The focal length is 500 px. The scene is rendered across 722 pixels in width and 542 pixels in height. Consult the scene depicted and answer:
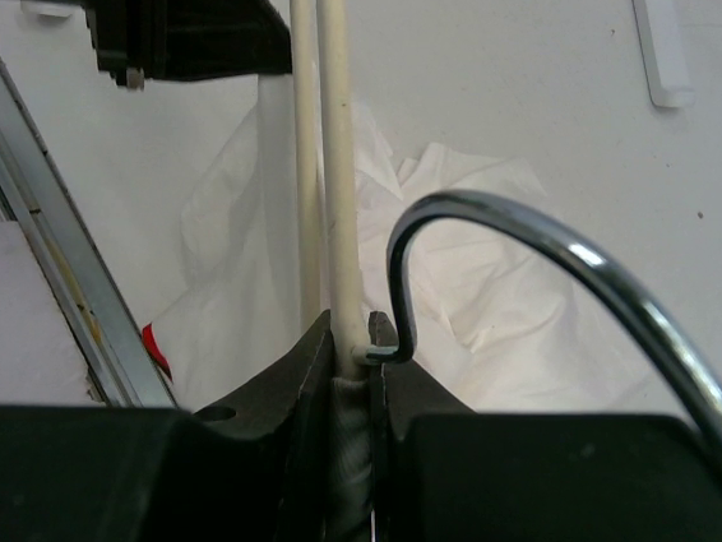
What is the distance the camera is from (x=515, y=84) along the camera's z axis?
47.2 cm

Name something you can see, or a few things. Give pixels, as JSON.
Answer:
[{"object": "metal hook", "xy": [586, 260]}]

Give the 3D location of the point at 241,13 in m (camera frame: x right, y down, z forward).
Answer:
(-0.055, -0.120, 0.231)

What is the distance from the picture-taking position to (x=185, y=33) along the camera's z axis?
8.85 inches

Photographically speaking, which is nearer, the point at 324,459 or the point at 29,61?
the point at 324,459

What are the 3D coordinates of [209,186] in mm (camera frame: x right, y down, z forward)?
(-112, -62, 373)

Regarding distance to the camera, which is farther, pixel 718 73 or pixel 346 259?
pixel 718 73

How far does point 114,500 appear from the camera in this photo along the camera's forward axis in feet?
0.101

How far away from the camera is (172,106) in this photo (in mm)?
435

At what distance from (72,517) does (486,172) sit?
44.4cm

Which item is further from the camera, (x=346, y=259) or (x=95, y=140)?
(x=95, y=140)

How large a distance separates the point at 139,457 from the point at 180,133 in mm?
440

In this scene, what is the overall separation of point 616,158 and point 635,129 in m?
0.041

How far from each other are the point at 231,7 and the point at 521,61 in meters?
0.343

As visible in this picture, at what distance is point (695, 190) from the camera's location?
0.462m

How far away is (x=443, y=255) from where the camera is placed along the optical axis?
1.391ft

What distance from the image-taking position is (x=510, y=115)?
0.464 metres

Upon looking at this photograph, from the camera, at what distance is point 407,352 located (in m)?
0.108
